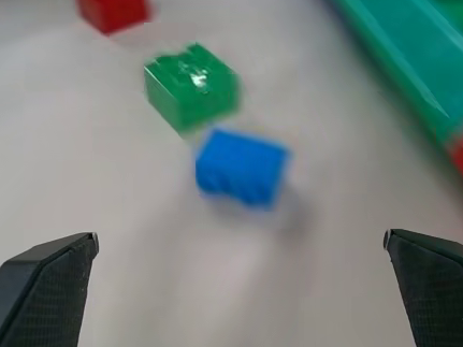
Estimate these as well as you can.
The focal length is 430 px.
From the image, the width of the blue block located at (243, 167) is estimated at 33 millimetres.
The estimated depth of the blue block located at (243, 167) from the camera is 159 millimetres.
